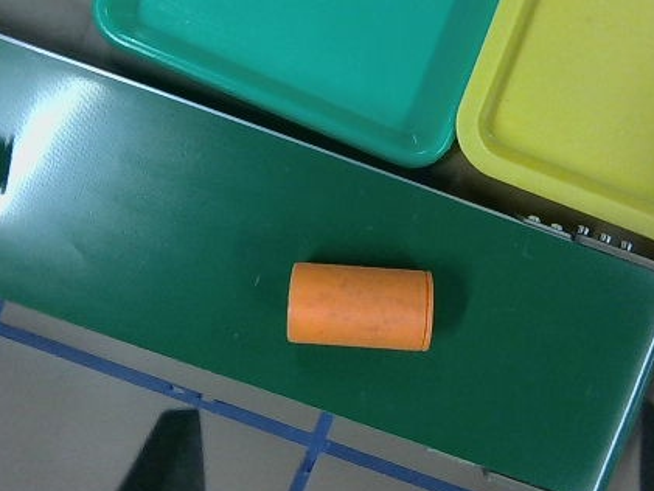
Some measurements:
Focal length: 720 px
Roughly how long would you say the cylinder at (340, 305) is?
8.3 cm.
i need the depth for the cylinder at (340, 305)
41.5 cm.
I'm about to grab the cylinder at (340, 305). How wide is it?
4.5 cm.
